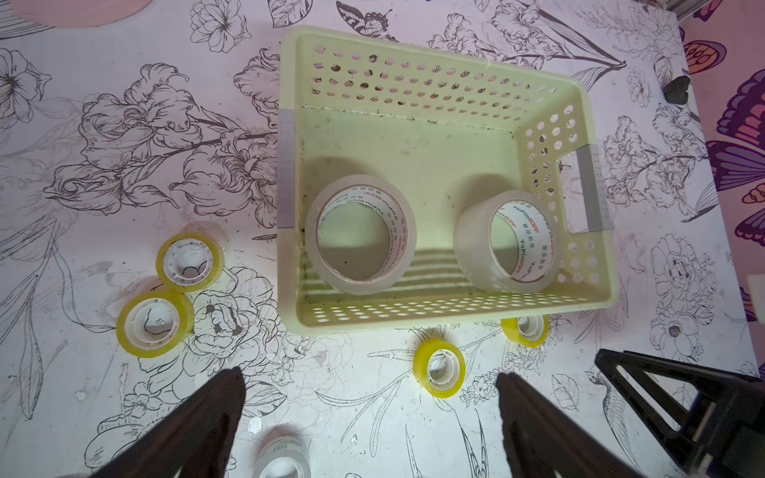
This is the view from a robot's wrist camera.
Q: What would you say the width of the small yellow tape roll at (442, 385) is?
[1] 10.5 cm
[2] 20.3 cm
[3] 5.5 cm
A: 3
